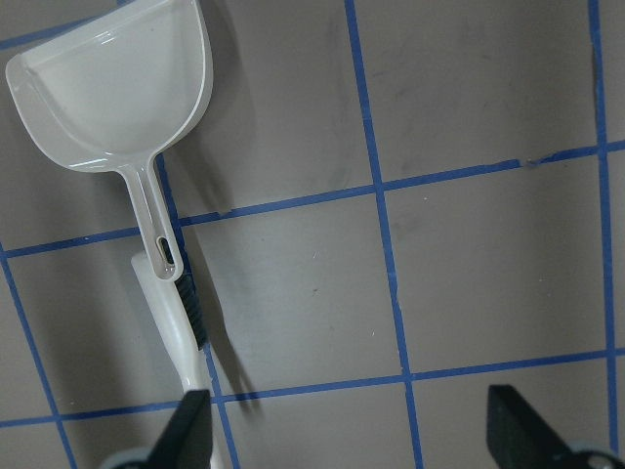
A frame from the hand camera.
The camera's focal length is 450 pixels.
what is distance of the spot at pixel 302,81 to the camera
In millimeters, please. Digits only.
491
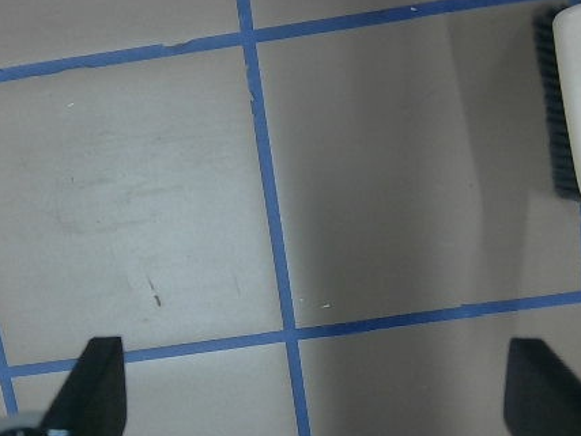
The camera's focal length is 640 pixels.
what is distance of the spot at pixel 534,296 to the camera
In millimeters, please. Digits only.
511
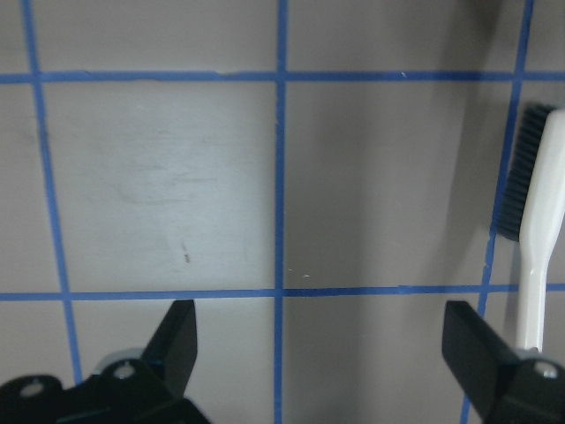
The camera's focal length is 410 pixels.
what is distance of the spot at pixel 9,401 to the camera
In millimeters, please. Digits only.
89
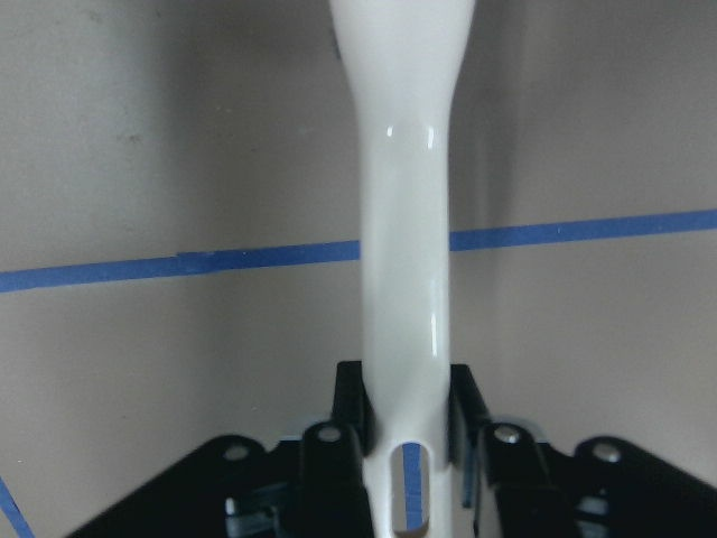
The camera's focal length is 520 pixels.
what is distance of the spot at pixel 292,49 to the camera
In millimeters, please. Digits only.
197
